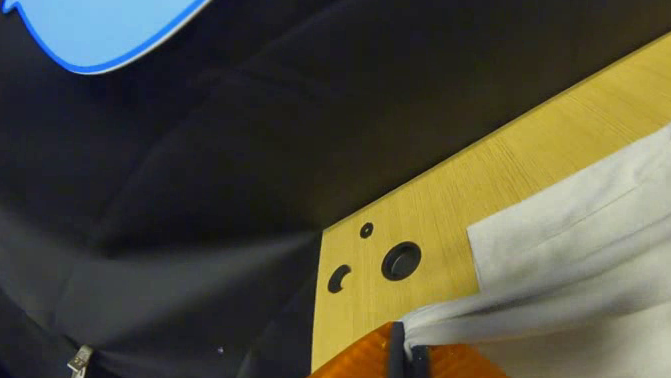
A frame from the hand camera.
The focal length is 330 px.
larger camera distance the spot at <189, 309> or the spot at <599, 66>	spot at <189, 309>
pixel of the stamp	not in view
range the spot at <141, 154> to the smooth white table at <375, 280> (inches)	not visible
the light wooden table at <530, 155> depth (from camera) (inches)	12
